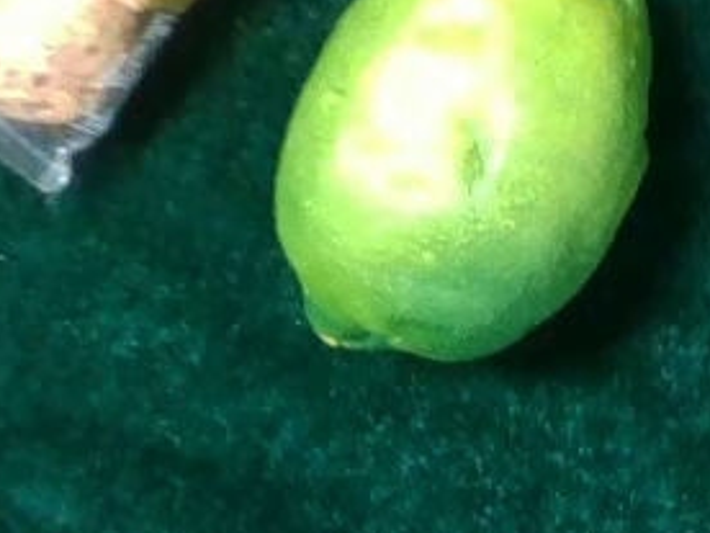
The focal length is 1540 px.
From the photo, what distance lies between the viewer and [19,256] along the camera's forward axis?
0.34 m

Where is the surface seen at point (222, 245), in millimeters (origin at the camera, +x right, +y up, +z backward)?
(-28, 4, -330)

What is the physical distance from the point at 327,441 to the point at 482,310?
77mm

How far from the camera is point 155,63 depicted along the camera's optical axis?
32.4 centimetres

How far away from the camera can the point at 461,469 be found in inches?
13.13

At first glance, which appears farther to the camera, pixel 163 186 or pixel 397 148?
pixel 163 186

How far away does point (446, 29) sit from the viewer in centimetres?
26.1

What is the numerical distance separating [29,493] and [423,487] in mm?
88

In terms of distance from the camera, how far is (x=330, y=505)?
0.34m

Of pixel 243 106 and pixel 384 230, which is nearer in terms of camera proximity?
pixel 384 230

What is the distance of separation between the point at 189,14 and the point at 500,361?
97 mm

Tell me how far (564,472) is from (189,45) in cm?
12.0

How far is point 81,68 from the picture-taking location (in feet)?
0.99

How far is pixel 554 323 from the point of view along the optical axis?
12.77 inches

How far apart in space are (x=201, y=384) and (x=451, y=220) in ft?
0.32

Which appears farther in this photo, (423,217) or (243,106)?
(243,106)

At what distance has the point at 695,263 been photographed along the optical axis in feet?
1.04

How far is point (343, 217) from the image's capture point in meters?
0.27

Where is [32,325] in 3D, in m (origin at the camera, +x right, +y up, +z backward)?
(-0.070, -0.013, -0.339)

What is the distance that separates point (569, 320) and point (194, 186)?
8.4 centimetres

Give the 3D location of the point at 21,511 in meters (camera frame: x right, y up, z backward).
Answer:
(-0.074, -0.055, -0.348)
